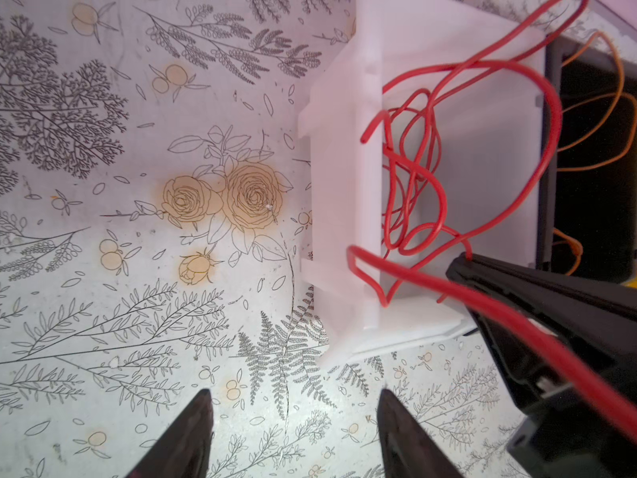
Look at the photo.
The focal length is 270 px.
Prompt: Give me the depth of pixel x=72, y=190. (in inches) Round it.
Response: about 5 in

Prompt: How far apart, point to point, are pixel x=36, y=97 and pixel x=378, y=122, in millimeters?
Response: about 169 mm

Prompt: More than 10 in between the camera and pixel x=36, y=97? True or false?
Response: false

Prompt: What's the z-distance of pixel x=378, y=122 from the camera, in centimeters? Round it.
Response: about 11 cm

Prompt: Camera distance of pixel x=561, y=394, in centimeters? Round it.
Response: about 13 cm

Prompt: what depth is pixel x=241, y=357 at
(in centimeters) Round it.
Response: about 17 cm

